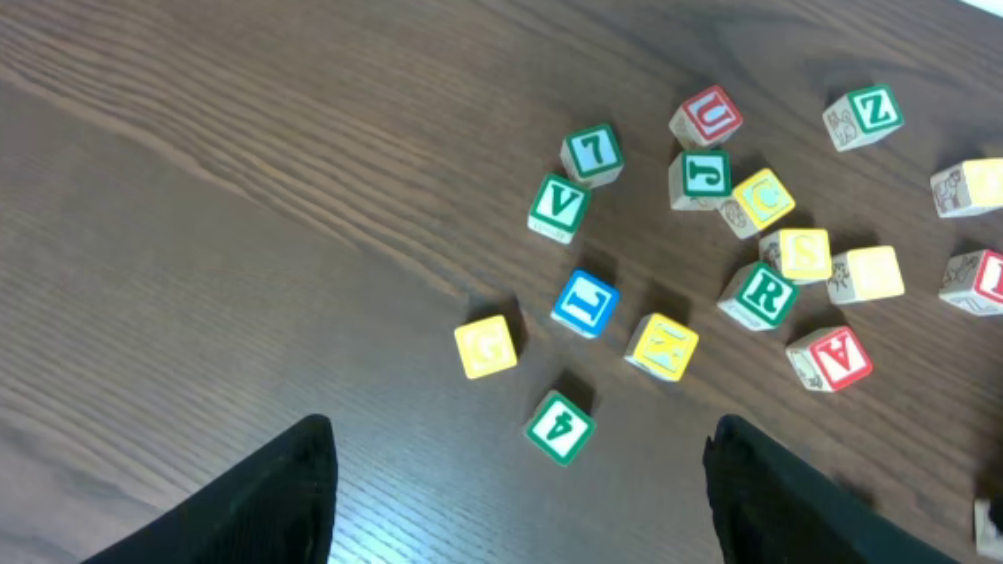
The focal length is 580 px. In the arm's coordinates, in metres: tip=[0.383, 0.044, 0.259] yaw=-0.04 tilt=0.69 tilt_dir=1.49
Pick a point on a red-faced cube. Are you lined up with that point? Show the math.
Red-faced cube: at (986, 282)
Going straight down, the gripper lands at: (498, 399)
Gap right in the image ≈ 0.292 m
Gap up in the image ≈ 0.072 m
Image right, in the arm's axes = (cos(yaw), sin(yaw)) = (cos(-0.04), sin(-0.04)) = (0.999, -0.040)
Image up, in the arm's axes = (-sin(yaw), cos(yaw)) = (0.040, 0.999)
Move = gap right × image right + gap up × image up = 0.292 × (0.999, -0.040) + 0.072 × (0.040, 0.999) = (0.295, 0.060) m
New position = tip + move = (0.383, 0.044) + (0.295, 0.060) = (0.678, 0.104) m
Length of the move = √(0.295² + 0.060²) = 0.301 m
Lined up (within 0.02 m)? 0.301 ≥ 0.02, so no
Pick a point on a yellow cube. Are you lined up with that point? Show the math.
Yellow cube: at (487, 352)
Going straight down, the gripper lands at: (498, 399)
Gap right in the image ≈ -0.006 m
Gap up in the image ≈ 0.028 m
Image right, in the arm's axes = (cos(yaw), sin(yaw)) = (cos(-0.04), sin(-0.04)) = (0.999, -0.040)
Image up, in the arm's axes = (-sin(yaw), cos(yaw)) = (0.040, 0.999)
Move = gap right × image right + gap up × image up = -0.006 × (0.999, -0.040) + 0.028 × (0.040, 0.999) = (-0.005, 0.028) m
New position = tip + move = (0.383, 0.044) + (-0.005, 0.028) = (0.378, 0.072) m
Length of the move = √((-0.005)² + 0.028²) = 0.028 m
Lined up (within 0.02 m)? 0.028 ≥ 0.02, so no
